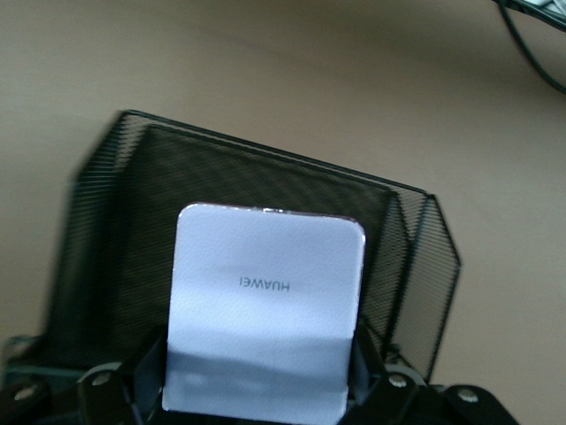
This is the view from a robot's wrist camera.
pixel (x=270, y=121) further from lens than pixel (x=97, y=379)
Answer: yes
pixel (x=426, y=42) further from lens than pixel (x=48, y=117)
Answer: yes
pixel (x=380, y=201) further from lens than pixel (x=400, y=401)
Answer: yes
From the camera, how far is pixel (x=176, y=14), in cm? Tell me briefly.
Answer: The depth is 29.5 cm.
